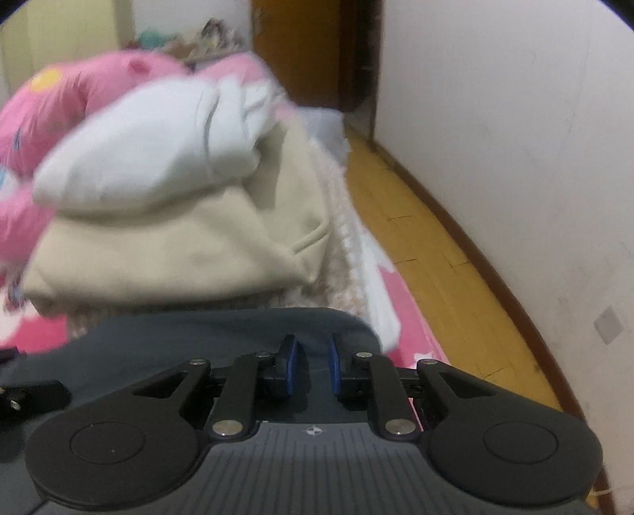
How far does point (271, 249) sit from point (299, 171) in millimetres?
60

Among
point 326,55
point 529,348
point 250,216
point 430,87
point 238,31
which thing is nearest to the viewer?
point 250,216

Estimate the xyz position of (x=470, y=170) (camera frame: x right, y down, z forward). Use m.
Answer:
(0.564, -0.366, 0.922)

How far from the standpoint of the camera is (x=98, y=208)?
146mm

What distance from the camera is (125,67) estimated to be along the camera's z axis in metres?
0.327

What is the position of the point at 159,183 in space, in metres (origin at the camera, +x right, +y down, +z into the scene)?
(-0.087, -0.049, 0.144)

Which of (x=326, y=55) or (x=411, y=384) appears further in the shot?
(x=326, y=55)

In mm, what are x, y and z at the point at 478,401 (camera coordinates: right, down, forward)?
(41, 32, 61)

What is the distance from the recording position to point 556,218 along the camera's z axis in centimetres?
60.1

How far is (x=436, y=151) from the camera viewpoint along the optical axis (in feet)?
3.587

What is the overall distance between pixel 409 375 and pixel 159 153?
6.33 inches

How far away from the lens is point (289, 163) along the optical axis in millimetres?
180

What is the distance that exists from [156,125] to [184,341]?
124mm

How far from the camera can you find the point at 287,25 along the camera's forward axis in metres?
1.436

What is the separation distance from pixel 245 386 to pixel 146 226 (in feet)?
0.413

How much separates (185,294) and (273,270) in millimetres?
48

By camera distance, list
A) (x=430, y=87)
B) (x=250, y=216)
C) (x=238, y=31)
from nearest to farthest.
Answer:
(x=250, y=216) → (x=430, y=87) → (x=238, y=31)

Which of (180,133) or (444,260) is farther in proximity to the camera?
(444,260)

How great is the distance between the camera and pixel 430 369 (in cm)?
8.2

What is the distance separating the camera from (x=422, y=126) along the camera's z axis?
3.709 ft

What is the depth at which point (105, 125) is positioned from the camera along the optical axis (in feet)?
0.476

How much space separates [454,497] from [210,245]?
0.149 meters

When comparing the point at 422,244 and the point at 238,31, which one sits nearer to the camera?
the point at 422,244
